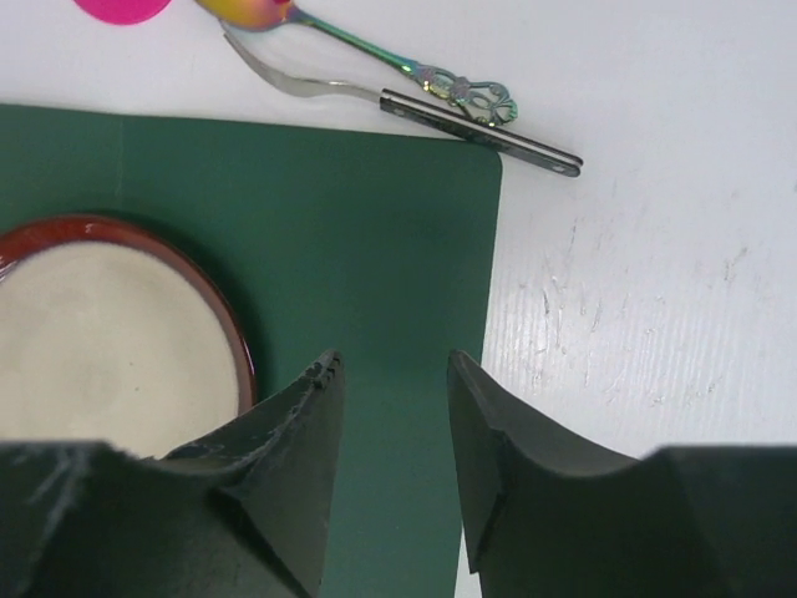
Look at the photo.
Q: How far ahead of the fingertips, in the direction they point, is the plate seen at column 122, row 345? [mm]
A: 80 mm.
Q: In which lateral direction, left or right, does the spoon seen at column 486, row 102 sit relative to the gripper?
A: Right.
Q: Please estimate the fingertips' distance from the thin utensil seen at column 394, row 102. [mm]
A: 167 mm.
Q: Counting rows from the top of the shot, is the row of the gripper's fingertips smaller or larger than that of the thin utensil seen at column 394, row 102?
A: Larger.
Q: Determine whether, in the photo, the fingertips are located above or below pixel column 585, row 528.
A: Above.
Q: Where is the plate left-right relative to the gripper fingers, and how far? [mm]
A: Left: 164 mm.
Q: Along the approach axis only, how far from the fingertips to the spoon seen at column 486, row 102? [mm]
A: 174 mm.
